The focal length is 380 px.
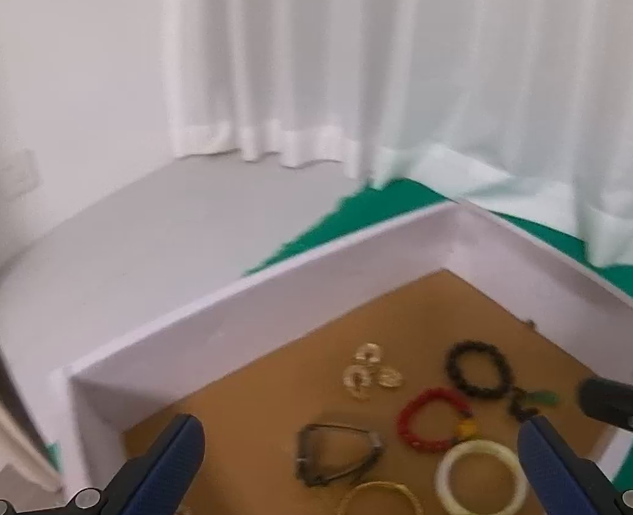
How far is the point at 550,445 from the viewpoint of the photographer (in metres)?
0.075

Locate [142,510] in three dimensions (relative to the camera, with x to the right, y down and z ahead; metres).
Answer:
(-0.042, 0.055, 0.065)

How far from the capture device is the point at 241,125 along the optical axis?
33.96 inches

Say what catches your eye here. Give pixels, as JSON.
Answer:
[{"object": "black bead bracelet", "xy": [455, 365]}, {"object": "pale bangle", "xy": [445, 482]}, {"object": "red bead bracelet", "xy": [406, 424]}]

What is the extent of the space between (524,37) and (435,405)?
559 millimetres

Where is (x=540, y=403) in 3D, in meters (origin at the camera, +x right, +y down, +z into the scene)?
(0.216, 0.138, 0.298)

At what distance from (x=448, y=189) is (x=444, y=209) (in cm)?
26.0

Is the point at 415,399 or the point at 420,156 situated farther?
the point at 420,156

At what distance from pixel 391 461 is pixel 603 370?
25.9 centimetres

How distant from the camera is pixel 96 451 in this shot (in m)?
0.215

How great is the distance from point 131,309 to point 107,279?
110 millimetres

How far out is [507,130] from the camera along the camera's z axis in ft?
1.811

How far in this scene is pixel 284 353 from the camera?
373mm

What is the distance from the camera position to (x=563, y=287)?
1.109ft

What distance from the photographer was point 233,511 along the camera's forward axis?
0.238 metres

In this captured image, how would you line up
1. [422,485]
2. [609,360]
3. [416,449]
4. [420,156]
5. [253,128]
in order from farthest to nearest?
[253,128]
[420,156]
[609,360]
[416,449]
[422,485]

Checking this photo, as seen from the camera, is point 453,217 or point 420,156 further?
point 420,156

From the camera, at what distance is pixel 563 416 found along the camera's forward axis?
0.282 m
